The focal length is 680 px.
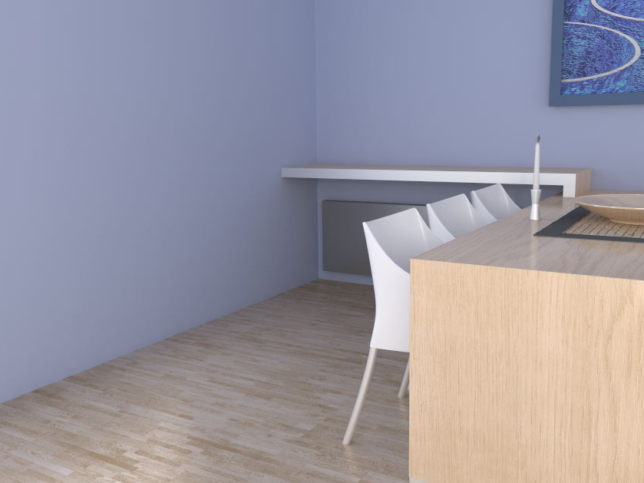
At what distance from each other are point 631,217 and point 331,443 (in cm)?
137

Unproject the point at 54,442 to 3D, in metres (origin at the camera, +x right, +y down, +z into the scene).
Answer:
(-0.97, 0.73, 2.44)

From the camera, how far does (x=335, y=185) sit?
4811mm

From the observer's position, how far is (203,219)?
382cm

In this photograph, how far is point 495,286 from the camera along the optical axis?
192cm

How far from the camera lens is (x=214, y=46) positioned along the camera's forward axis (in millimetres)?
3791

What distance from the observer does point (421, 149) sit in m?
4.44

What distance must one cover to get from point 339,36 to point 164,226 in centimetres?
193

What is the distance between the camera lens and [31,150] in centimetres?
282

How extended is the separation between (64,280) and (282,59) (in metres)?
2.12

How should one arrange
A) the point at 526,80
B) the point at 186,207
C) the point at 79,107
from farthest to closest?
the point at 526,80, the point at 186,207, the point at 79,107

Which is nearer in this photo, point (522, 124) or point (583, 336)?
point (583, 336)

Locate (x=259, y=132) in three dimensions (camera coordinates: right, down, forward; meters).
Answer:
(-0.39, -0.68, 4.22)

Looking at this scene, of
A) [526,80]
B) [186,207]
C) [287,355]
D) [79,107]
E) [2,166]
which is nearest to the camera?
[2,166]

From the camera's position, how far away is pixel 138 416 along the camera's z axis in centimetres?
265

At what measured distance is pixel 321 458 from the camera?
7.61ft

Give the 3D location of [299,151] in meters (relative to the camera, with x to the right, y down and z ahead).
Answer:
(-0.15, -0.61, 4.65)

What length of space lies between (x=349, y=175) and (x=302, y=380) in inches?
62.9

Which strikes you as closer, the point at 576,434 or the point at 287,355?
the point at 576,434

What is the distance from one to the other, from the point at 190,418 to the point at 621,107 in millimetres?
2852

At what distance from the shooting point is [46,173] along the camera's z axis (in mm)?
2894

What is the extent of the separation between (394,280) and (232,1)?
2359 mm

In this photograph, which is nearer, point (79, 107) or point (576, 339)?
point (576, 339)
